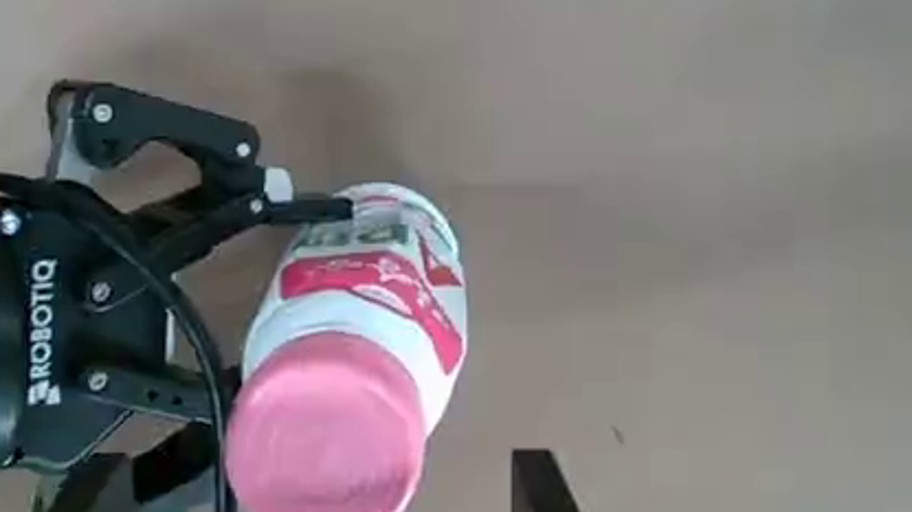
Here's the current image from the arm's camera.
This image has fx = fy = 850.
What's the approach distance from the fingertips to the pink cap @ (324, 442)? Answer in inches.
0.5 in
